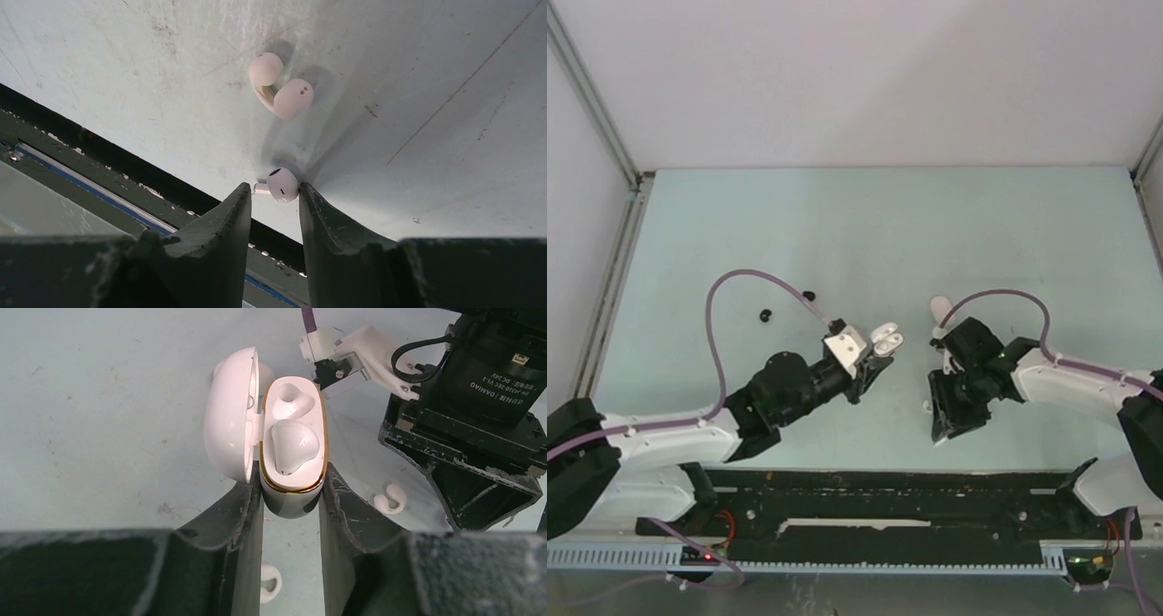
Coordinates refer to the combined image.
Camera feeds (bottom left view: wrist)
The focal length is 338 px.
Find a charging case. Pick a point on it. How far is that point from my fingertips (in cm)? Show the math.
Where the fingertips would meet: pixel (295, 468), depth ≈ 14.9 cm
Charging case: pixel (293, 501), depth ≈ 10.8 cm
Forward = object depth - fingertip depth = 10.8 - 14.9 = -4.1 cm
Right of the fingertips ≈ 0.0 cm
Down from the fingertips ≈ 0.6 cm
Distance = sqrt(forward^2 + right^2 + down^2) = sqrt((-4.1)^2 + 0.0^2 + 0.6^2) = 4.1 cm
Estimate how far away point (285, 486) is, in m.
0.10
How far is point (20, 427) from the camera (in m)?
0.35
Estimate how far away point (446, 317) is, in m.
0.42
